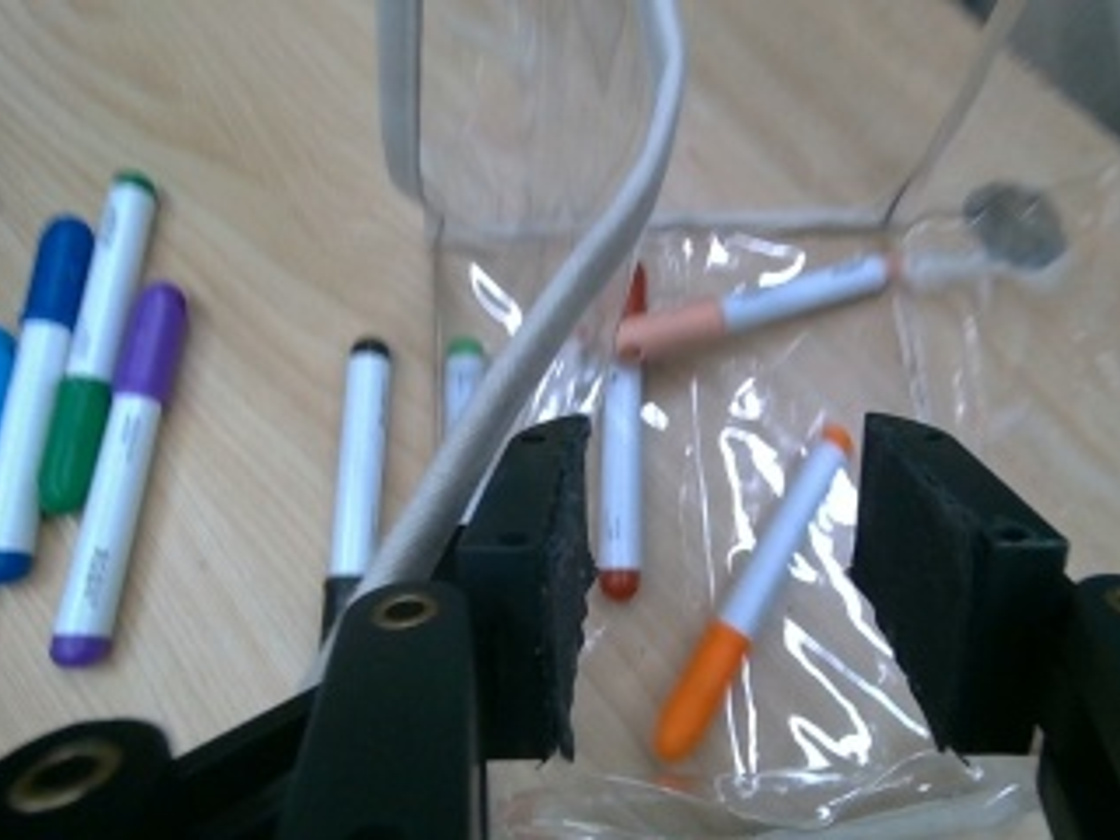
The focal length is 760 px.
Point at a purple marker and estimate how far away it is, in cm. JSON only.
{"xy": [159, 316], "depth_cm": 27.1}
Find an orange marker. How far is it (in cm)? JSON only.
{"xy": [694, 701], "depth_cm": 25.2}
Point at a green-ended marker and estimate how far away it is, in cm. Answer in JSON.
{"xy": [82, 404], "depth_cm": 25.8}
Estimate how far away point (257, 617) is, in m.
0.26
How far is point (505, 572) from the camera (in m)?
0.07
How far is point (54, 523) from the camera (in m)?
0.26
